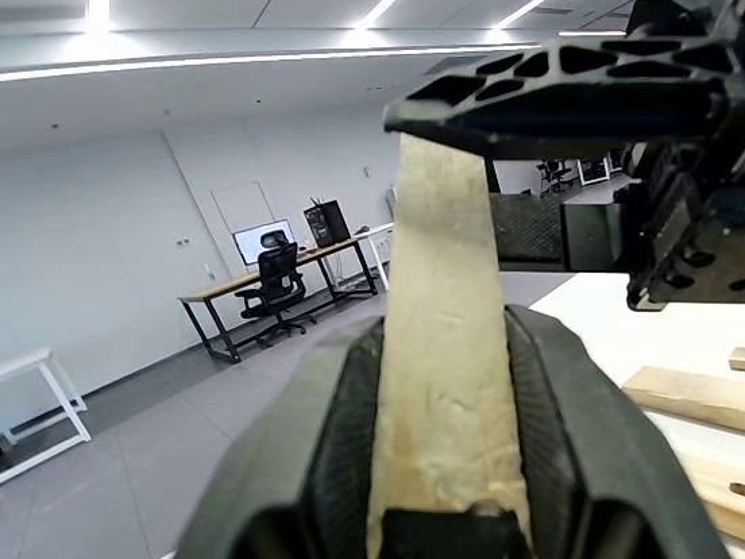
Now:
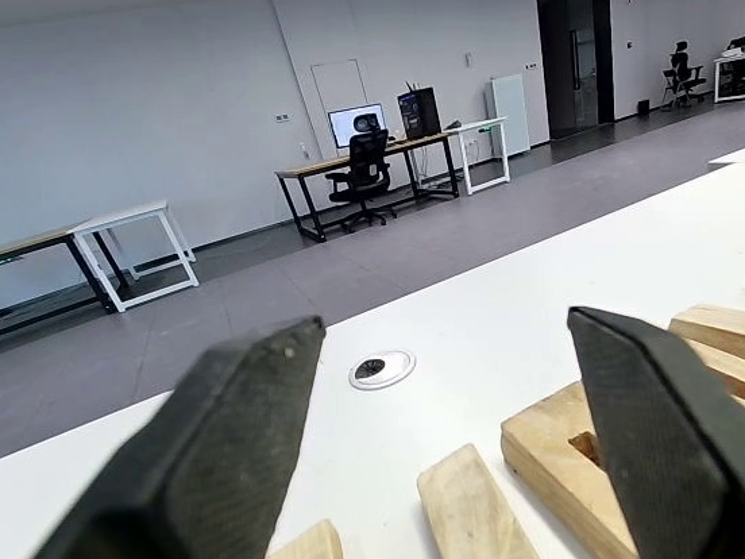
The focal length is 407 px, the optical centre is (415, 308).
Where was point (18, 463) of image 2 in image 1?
out of view
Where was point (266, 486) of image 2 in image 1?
on the gripper
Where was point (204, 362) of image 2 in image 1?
on the gripper
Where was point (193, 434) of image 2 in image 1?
on the gripper
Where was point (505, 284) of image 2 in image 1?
hidden
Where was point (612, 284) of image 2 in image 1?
hidden
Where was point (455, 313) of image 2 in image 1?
hidden
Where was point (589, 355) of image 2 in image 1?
on the gripper
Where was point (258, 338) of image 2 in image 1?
on the gripper
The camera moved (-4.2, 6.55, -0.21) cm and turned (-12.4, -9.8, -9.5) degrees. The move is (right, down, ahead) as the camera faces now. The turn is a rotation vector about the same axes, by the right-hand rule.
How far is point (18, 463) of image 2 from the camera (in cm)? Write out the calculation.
Same point in image 1: out of view, so can't triangulate
Estimated depth: about 35.6 cm
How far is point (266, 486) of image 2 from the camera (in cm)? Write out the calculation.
Same point in image 1: it moves with the camera, so can't triangulate
Estimated depth: about 7.0 cm
